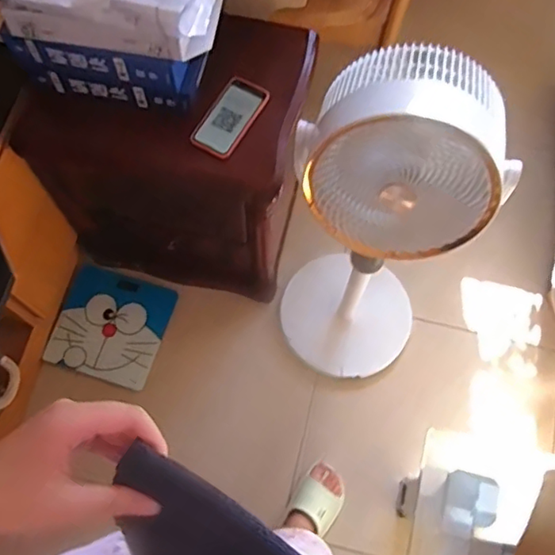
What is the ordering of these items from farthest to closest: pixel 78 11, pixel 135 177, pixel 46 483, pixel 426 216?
pixel 135 177, pixel 78 11, pixel 426 216, pixel 46 483

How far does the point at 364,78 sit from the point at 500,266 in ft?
3.044

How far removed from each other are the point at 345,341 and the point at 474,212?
620 millimetres

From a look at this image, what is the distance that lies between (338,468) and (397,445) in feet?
0.499

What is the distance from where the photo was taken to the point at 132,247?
136.0 centimetres

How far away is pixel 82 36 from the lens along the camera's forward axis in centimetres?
96.2

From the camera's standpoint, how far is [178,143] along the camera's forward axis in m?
1.107

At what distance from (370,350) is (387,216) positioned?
61.8cm

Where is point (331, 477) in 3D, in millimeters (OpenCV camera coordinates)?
(123, 466, 1299)

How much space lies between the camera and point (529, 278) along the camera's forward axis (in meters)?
1.532

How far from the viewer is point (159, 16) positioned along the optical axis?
89.7 cm

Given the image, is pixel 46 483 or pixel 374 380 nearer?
pixel 46 483

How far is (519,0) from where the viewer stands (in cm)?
163.4

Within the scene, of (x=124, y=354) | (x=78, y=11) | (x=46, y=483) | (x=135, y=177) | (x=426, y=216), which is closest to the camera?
(x=46, y=483)

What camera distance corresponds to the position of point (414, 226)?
2.772 feet

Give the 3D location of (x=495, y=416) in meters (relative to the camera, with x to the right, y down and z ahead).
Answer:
(0.507, 0.333, 1.349)

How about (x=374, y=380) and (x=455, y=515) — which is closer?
(x=455, y=515)

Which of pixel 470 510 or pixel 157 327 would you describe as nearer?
pixel 470 510

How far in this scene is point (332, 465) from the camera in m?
1.356

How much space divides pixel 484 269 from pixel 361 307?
39.8 cm

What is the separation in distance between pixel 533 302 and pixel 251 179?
0.824 metres

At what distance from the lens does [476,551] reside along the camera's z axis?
3.007 feet

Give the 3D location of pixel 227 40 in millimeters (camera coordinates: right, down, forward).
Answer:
(-96, -439, 1135)
